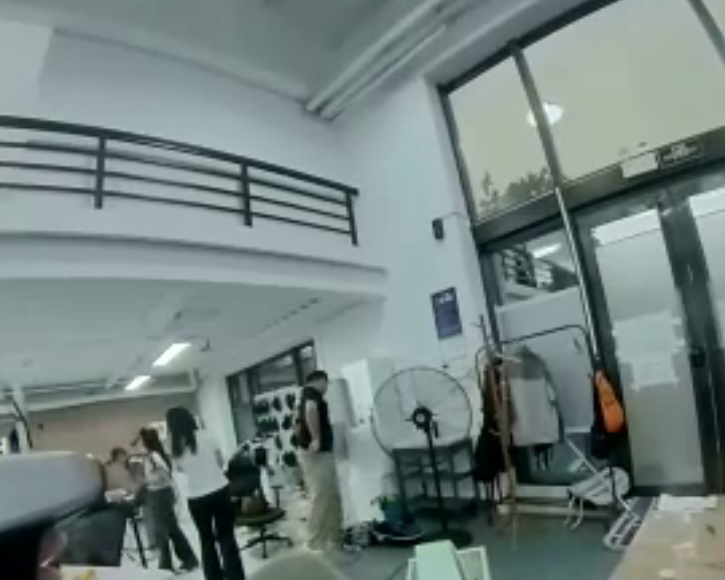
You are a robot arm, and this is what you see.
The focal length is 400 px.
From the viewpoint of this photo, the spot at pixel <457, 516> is 2.897 meters away.
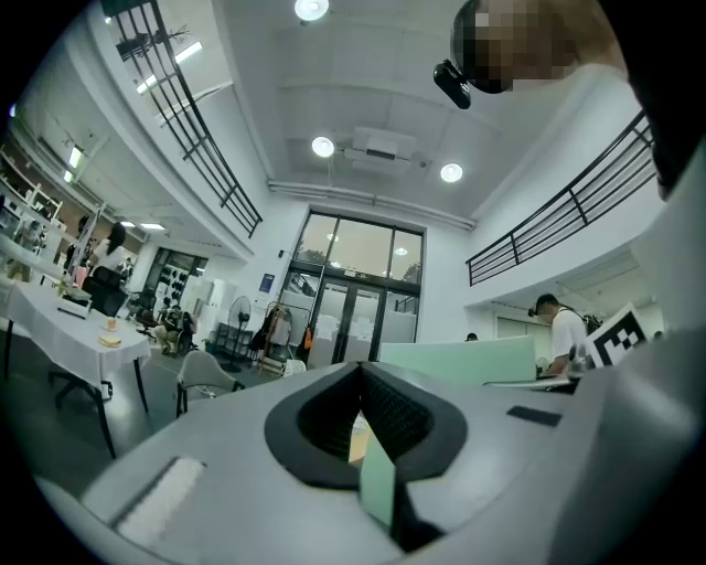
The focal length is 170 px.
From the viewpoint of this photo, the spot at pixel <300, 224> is 3.994 meters away.
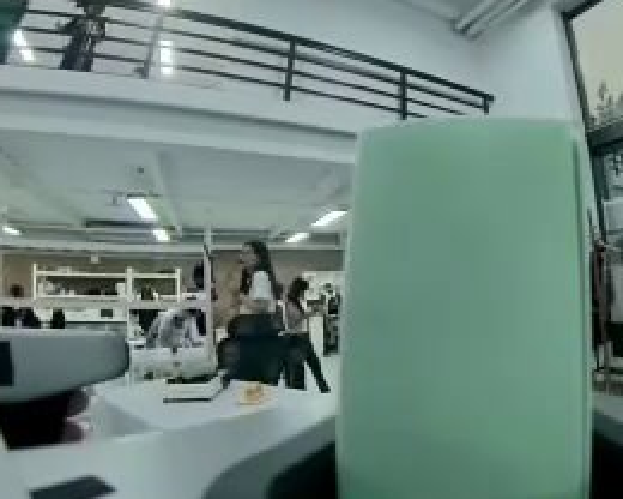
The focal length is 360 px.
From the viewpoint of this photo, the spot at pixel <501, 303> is 0.091 meters away.
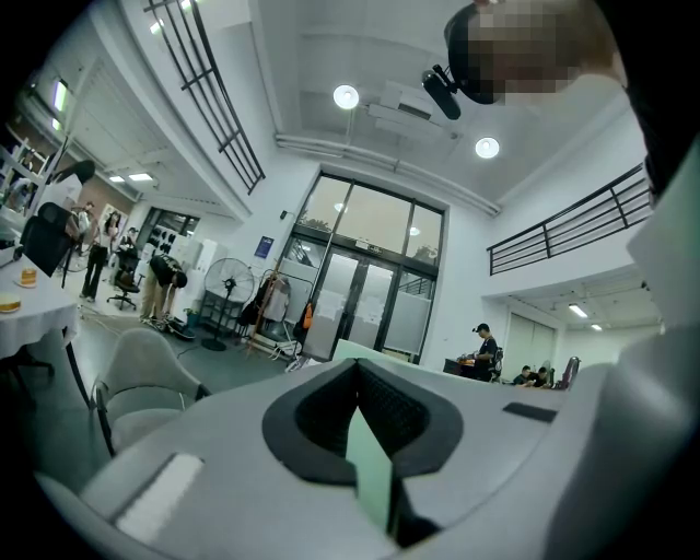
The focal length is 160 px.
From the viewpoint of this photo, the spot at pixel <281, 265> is 3.142 meters away.
